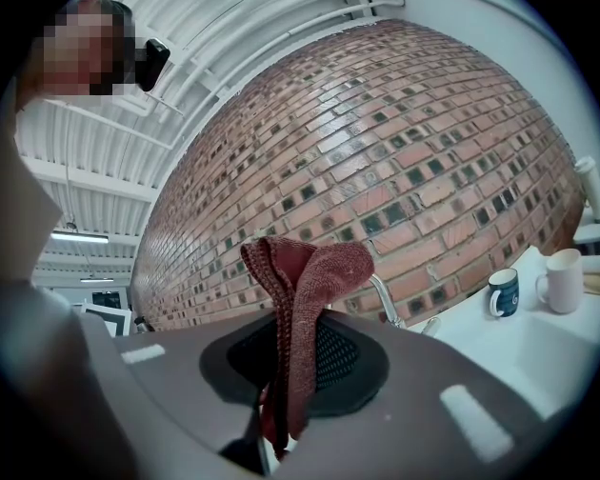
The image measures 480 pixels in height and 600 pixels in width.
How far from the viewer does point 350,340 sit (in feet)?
0.20

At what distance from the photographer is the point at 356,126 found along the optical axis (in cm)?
38.4

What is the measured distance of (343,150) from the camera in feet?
1.32

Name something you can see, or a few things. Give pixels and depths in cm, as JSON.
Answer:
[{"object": "cloth", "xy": [311, 283], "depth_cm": 9.5}]

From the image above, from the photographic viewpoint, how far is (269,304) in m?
0.48

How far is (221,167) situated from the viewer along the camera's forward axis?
67.5 centimetres

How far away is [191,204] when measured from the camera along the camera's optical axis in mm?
793

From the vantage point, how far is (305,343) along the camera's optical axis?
0.262 ft

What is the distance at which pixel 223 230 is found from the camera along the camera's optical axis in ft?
2.02

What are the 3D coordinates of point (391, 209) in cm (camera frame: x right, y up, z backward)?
(24.4, 8.2, -33.9)

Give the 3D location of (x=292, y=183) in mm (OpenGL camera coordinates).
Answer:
(-25, 195, -473)

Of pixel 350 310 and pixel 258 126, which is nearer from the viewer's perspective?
pixel 350 310

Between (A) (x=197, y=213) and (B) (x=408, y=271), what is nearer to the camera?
(B) (x=408, y=271)

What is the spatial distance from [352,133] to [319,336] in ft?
1.76

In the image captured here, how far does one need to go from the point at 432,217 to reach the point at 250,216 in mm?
600

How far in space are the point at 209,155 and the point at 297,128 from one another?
657 mm

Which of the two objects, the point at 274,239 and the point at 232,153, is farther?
the point at 232,153

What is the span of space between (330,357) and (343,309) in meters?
0.34
